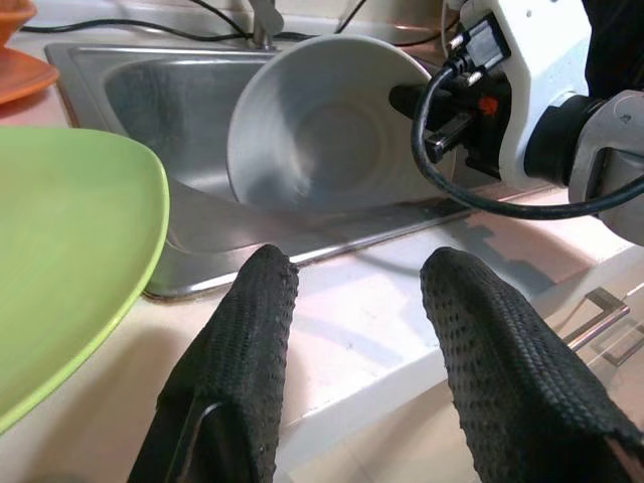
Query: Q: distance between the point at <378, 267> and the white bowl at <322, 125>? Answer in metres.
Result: 0.140 m
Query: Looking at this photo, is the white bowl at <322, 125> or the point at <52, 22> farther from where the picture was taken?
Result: The point at <52, 22>
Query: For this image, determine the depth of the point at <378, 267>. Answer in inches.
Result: 7.9 in
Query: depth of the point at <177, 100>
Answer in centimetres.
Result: 48.7 cm
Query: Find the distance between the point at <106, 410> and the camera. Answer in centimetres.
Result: 12.3 cm
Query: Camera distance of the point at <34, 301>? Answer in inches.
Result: 5.6 in
